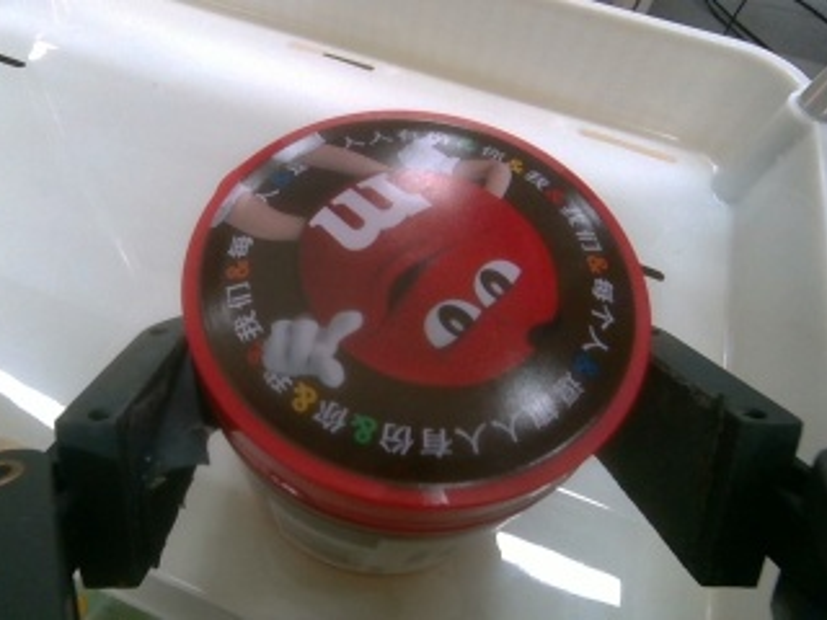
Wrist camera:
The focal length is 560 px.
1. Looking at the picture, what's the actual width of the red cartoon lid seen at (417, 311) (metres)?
0.059 m
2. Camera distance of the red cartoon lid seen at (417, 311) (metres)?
0.072 m
